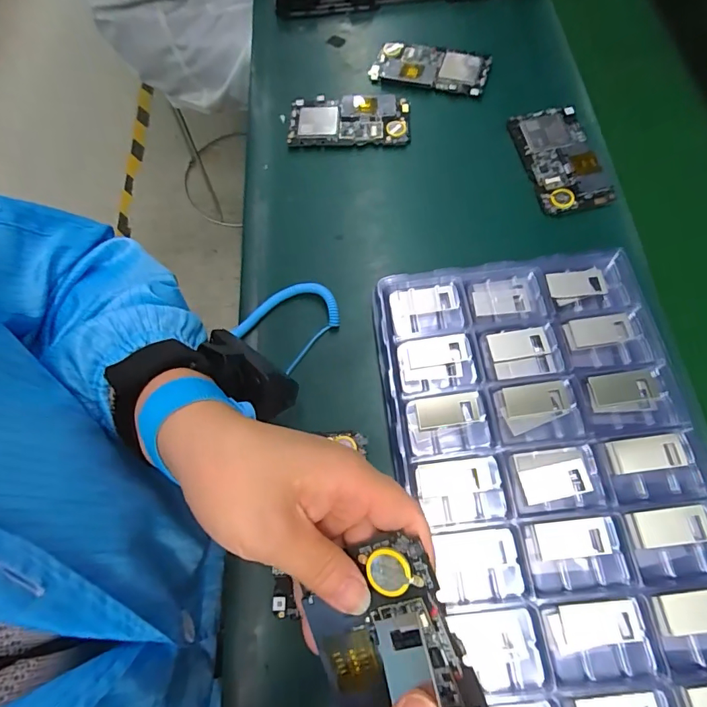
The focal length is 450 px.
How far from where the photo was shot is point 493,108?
1.574 feet

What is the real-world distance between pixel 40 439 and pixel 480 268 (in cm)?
31.4

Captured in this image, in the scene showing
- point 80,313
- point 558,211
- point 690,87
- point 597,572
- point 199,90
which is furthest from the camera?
point 199,90

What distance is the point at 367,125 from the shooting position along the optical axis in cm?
47.5

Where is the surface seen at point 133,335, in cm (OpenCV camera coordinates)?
(-12.3, -1.0, 25.4)

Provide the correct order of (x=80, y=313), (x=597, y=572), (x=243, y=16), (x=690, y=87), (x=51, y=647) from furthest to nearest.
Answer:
(x=243, y=16)
(x=690, y=87)
(x=597, y=572)
(x=80, y=313)
(x=51, y=647)

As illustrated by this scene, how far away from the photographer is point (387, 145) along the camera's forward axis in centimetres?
47.1

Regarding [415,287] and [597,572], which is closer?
[597,572]

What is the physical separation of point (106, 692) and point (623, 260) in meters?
0.43

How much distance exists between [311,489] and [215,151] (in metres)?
1.45

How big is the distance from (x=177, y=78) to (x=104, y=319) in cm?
78.9

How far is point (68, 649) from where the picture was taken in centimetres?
20.0

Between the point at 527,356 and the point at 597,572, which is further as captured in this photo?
the point at 527,356

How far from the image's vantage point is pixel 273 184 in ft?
1.51

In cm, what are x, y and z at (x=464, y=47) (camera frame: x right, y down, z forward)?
(12.7, -35.2, 52.1)

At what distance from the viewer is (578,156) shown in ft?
1.43

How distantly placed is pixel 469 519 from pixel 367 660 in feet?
0.41

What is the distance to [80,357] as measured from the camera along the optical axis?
0.24 meters

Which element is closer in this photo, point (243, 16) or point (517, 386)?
point (517, 386)

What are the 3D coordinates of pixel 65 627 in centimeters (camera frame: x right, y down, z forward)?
(-11.9, 11.3, 18.7)

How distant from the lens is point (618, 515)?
0.961 ft

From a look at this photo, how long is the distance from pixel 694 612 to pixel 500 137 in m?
0.42

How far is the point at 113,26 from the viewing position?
0.77 meters
